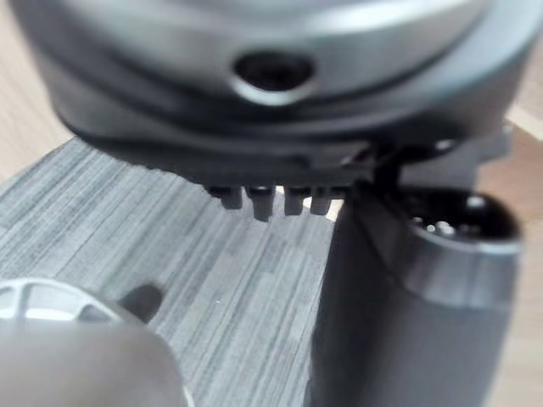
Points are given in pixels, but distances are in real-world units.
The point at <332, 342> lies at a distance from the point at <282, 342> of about 19.7 inches.
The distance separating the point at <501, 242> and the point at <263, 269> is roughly 18.9 inches.
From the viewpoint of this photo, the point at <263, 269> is 21.6 inches away.
